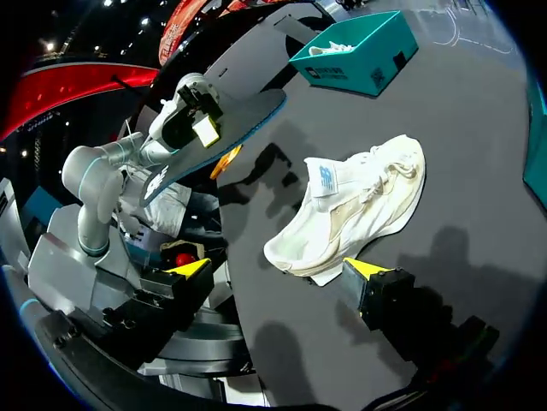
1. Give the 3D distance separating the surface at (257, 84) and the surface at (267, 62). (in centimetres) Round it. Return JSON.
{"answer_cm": 37}
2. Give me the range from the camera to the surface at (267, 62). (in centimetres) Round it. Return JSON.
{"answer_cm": 200}
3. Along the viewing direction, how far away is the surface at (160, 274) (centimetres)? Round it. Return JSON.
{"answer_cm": 7}
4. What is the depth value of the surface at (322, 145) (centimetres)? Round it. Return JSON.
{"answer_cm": 43}
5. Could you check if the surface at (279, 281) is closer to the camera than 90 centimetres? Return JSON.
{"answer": true}
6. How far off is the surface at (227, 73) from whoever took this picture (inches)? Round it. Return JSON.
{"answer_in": 76}
